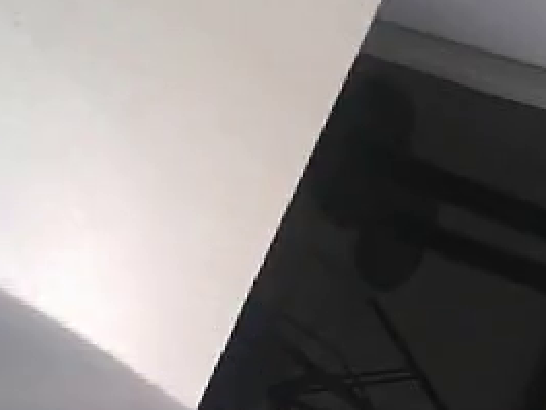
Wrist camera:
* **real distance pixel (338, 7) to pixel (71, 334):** 21.1 centimeters
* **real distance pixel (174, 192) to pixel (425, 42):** 56.9 centimeters
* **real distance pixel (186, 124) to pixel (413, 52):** 56.7 centimeters
